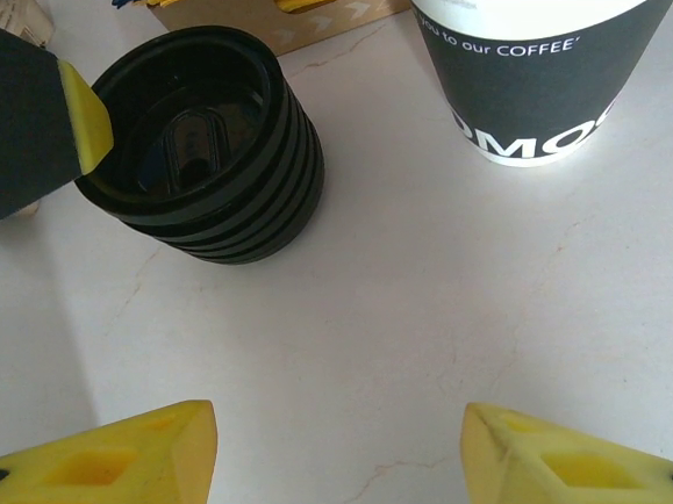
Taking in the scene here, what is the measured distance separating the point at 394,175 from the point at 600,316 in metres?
0.107

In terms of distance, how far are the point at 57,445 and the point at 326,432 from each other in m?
0.141

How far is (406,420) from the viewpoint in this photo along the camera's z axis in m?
0.188

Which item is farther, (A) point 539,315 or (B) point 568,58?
(A) point 539,315

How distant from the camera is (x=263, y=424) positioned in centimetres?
20.8

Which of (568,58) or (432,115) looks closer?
(568,58)

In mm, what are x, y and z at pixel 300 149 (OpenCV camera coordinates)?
(-15, -42, 189)

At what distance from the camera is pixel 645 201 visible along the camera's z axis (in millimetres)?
181

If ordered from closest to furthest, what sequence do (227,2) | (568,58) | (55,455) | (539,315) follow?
(55,455)
(568,58)
(539,315)
(227,2)

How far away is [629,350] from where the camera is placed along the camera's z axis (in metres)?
0.169

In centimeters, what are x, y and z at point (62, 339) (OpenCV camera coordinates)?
(-16.1, 5.2, 26.4)

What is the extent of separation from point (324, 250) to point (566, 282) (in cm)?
10.7

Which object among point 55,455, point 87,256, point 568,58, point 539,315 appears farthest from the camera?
point 87,256

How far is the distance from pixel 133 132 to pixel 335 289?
4.50 inches

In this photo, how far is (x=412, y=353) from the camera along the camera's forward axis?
7.67 inches

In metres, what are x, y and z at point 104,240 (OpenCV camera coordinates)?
(-0.141, -0.007, 0.276)

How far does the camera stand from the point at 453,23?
0.124 metres

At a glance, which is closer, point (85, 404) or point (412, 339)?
point (412, 339)

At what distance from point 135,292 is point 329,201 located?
12.3cm

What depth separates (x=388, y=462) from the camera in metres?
0.185

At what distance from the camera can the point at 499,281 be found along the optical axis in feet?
0.628

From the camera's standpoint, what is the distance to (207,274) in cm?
24.2

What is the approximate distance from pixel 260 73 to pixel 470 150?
0.330 feet
